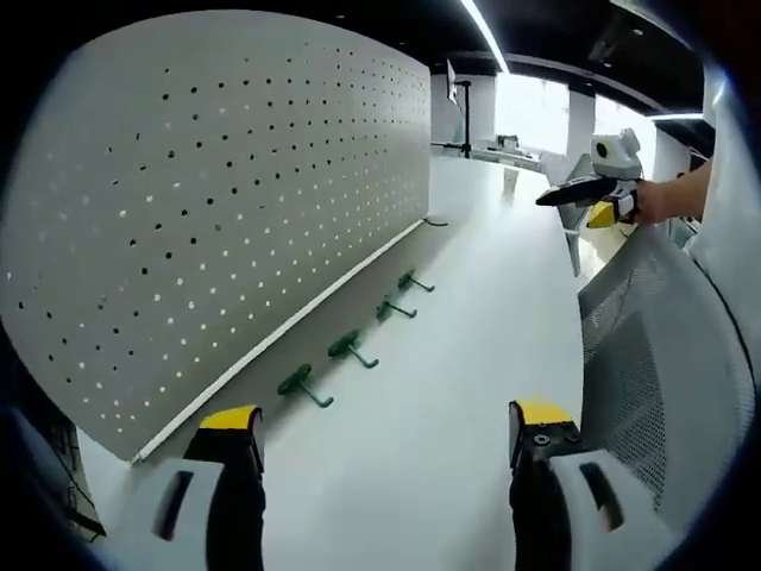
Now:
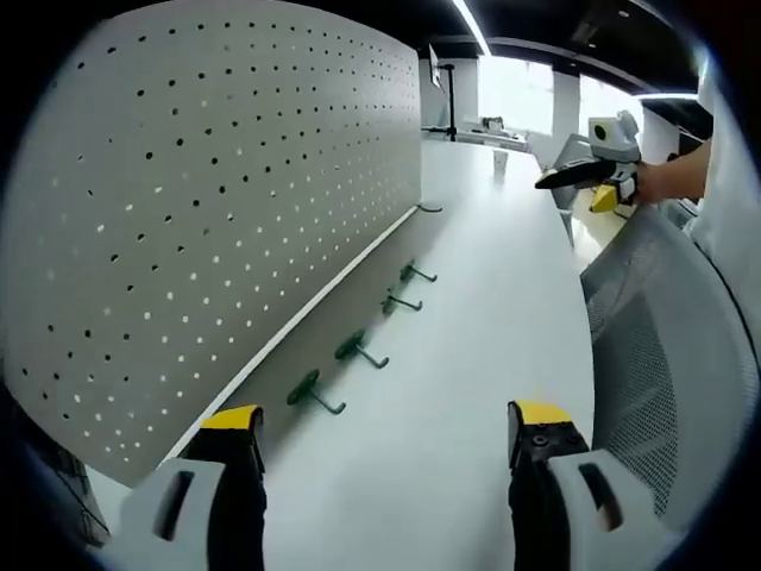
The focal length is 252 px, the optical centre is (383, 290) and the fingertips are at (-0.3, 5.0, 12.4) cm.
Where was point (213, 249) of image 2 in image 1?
[222, 245]
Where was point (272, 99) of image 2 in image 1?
[285, 110]
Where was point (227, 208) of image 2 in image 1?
[238, 209]
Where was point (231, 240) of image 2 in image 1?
[239, 238]
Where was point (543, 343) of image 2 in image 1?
[535, 355]
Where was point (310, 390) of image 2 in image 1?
[300, 383]
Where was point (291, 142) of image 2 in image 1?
[301, 151]
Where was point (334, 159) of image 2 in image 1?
[342, 170]
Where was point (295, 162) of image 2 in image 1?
[304, 170]
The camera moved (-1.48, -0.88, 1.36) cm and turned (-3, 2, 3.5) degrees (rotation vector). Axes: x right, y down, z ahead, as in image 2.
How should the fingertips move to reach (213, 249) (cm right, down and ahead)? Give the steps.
Same point in image 1: (222, 245)
Lens distortion: too large to triangulate
Estimated depth ≈ 17.1 cm
Right of the camera ≈ -14.0 cm
Down from the camera ≈ -3.4 cm
Offset = (right, down, depth) - fingertips = (-14.0, -3.4, 17.1) - (-0.3, 5.0, 12.4) = (-13.7, -8.4, 4.7) cm
Would closing now pinch that exact spot? no
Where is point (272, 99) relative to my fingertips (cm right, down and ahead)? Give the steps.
Same point in image 1: (285, 110)
Lens distortion: large, but it mostly cancels out here
Corrected for the turn = (285, 110) rotated by (3, -2, -3.5) degrees = (259, 93)
Disparity in x = 259 - 272 = -13 px
Pixels from centre = 259 - 383 = -124 px
Depth = (focal length × move right - pixels from centre × move ahead) / disparity = (252 × (-1.48) - (-124) × 1.36) / (-13) = (-372.96 - (-168.64)) / (-13) = -204.32 / (-13) = 15.7 cm
Right of the camera ≈ -9.7 cm
Down from the camera ≈ -16.8 cm
Offset = (right, down, depth) - fingertips = (-9.7, -16.8, 15.7) - (-0.3, 5.0, 12.4) = (-9.4, -21.8, 3.3) cm
Would closing now pinch that exact spot? no
